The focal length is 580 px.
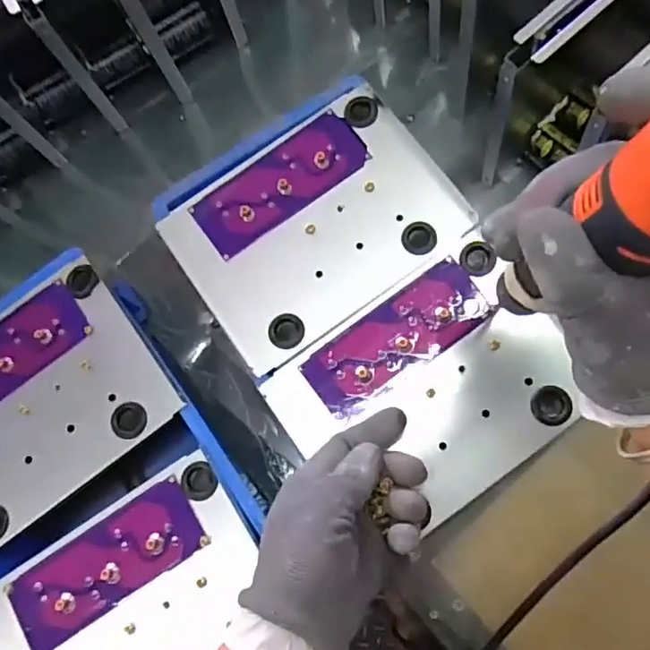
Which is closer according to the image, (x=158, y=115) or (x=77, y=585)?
(x=77, y=585)

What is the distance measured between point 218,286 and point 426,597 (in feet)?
0.96

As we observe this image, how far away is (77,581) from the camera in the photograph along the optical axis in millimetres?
394

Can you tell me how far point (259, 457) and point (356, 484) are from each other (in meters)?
0.17

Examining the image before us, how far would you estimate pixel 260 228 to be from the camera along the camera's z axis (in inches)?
17.44

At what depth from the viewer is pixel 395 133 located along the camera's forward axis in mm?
447

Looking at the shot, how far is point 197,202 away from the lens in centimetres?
45.2

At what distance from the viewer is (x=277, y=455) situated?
1.608 ft

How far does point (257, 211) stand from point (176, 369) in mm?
167

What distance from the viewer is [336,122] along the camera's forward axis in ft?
1.48

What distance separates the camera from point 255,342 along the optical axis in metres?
0.42

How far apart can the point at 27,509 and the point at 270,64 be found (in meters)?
0.49

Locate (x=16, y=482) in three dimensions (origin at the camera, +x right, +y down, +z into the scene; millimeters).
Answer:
(-223, 114, 420)

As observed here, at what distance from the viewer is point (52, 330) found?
1.429ft

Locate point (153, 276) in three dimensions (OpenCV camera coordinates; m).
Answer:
(-0.157, -0.045, 0.531)

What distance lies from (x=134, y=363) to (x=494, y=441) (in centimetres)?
26.0

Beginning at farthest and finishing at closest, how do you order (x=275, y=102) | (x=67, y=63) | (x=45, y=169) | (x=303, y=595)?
(x=275, y=102) > (x=45, y=169) > (x=67, y=63) > (x=303, y=595)

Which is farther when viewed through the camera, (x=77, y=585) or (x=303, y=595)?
(x=77, y=585)

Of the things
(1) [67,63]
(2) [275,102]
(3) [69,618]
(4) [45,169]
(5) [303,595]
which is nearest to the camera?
(5) [303,595]

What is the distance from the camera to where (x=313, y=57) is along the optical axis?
67.4cm

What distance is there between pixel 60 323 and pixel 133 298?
92mm

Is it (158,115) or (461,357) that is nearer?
(461,357)

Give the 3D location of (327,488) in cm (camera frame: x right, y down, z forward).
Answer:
(0.1, 9.2, 32.8)
